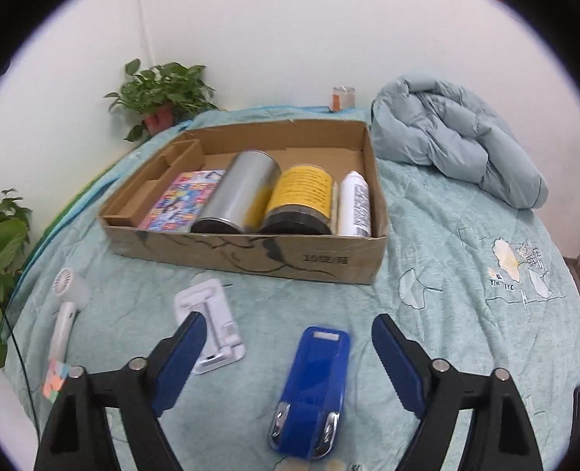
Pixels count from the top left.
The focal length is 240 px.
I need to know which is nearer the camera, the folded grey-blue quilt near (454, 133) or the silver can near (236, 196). silver can
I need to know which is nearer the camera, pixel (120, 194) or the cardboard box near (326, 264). cardboard box near (326, 264)
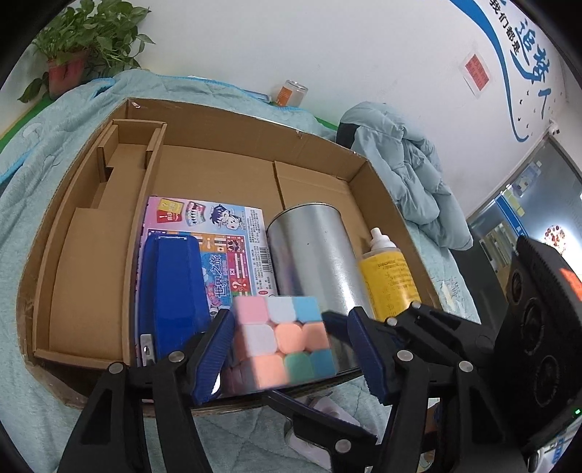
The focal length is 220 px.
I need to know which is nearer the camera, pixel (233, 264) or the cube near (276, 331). cube near (276, 331)
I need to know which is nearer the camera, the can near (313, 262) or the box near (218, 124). can
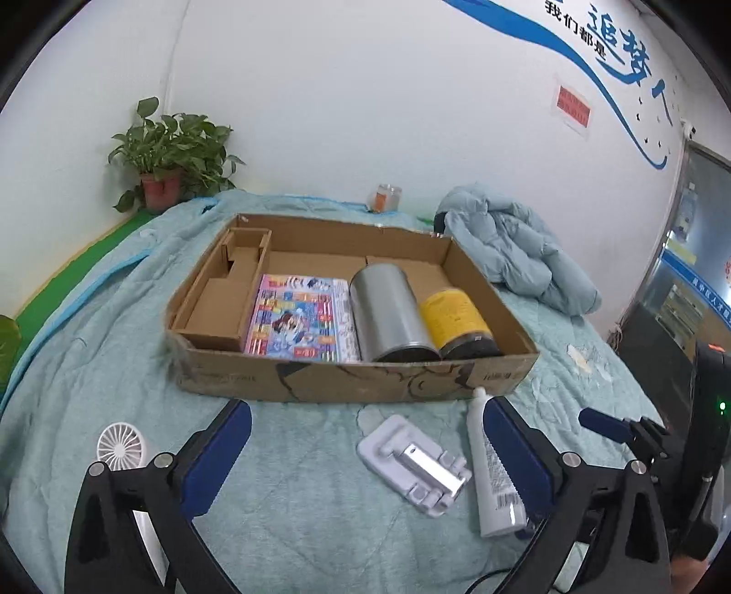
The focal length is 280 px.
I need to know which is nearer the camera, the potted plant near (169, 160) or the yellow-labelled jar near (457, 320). yellow-labelled jar
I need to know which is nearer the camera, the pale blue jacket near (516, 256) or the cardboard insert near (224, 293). cardboard insert
